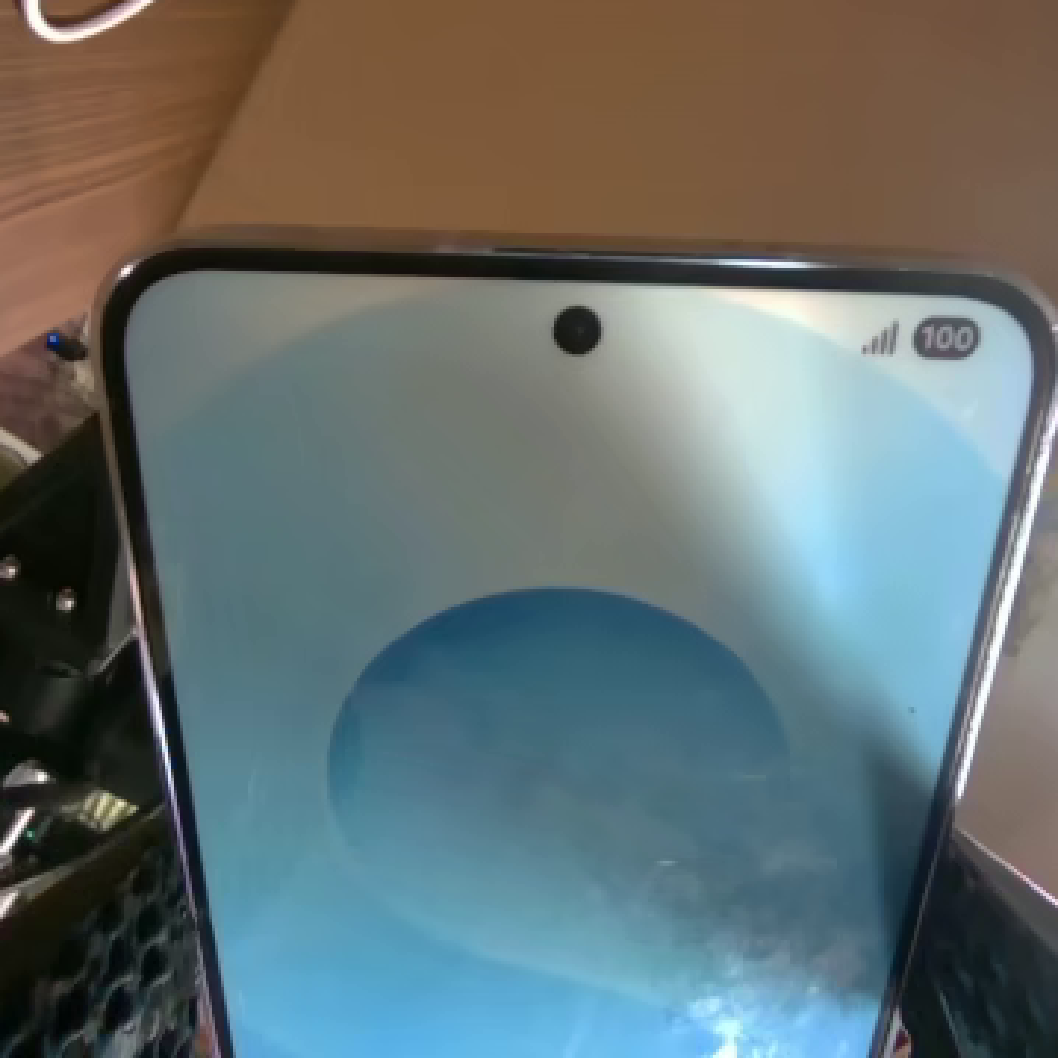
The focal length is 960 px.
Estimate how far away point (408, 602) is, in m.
0.078
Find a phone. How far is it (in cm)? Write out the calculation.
Location: (576, 508)
Edge pixels: (145, 651), (994, 651)
Span in pixels = 994 - 145 = 849 px
Real span ≈ 7.0 cm
Depth = focal length · real span / span in pixels = 960 · 7.0 / 849 = 7.9 cm
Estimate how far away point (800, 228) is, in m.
0.808
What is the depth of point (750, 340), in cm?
7.0
